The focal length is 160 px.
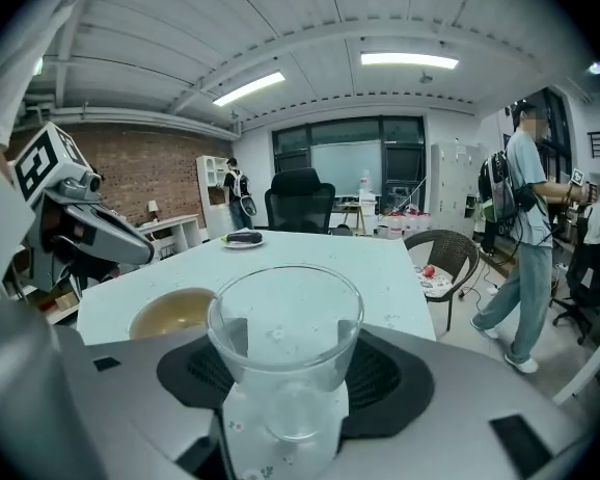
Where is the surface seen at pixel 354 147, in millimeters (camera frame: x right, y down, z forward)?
(1218, -2057, 3130)

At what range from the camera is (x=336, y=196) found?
11.705 ft

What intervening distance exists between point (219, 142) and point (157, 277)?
4.262 meters

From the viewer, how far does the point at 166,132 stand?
2.074 m

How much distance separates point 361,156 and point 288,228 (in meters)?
3.051

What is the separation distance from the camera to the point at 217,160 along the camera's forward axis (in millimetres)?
3092

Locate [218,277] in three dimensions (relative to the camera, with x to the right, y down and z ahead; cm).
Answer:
(-18.8, 8.7, 33.1)

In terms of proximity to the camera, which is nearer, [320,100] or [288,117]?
[320,100]

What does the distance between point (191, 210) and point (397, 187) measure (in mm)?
4388

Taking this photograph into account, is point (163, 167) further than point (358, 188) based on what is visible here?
No

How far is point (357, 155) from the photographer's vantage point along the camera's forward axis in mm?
3160

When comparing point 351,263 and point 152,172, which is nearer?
point 351,263

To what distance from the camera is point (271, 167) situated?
3706 millimetres

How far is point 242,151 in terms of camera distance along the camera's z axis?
3.743m

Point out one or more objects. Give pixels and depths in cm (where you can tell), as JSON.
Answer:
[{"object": "glass", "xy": [284, 338]}, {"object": "bowl", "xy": [171, 311], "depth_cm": 17.1}]

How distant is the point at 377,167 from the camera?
3.082 metres

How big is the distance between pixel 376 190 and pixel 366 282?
3.514 metres

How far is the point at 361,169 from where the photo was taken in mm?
3214
